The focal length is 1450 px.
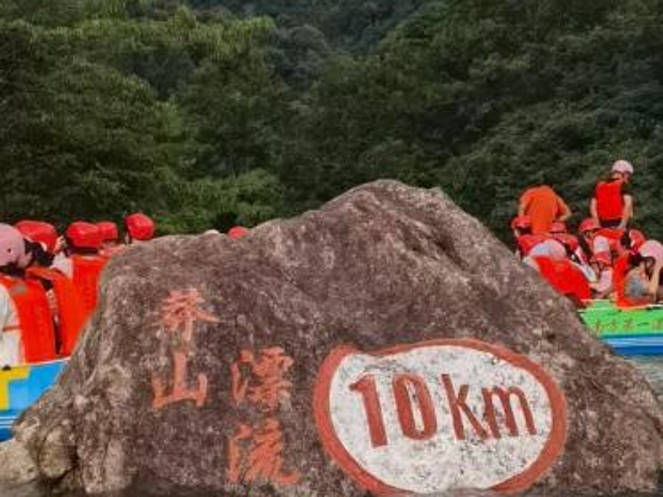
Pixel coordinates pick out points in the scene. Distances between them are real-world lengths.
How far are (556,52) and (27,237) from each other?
32.0 meters

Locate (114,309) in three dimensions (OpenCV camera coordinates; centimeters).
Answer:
(-108, 30, 723)

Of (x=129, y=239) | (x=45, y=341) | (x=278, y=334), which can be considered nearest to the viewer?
(x=278, y=334)

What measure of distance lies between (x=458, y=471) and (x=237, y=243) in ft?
5.85

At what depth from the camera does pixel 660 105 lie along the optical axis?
37194 mm

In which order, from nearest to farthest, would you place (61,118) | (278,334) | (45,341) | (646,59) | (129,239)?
(278,334) → (45,341) → (129,239) → (61,118) → (646,59)

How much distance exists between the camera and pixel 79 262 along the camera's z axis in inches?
447

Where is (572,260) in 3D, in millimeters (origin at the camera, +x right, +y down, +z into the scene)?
(2978, 153, 17904)

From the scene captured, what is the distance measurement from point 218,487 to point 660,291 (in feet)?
38.5

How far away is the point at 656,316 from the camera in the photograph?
51.9ft

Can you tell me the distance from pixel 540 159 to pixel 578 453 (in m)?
32.4

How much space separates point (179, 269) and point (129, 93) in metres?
20.9

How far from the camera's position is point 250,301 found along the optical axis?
735 centimetres

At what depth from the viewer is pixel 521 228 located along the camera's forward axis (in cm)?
1904

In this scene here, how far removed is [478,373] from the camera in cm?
720

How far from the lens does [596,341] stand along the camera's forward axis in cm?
757

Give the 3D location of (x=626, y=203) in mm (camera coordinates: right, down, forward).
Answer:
(3910, -591, 19248)

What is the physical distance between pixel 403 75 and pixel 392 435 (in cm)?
3943

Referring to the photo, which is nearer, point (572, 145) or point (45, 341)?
point (45, 341)

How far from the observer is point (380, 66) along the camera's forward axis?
4624 centimetres

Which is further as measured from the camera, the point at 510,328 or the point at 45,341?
the point at 45,341

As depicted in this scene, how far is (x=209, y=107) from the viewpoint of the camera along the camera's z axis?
49980 mm

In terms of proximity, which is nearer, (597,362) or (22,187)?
(597,362)
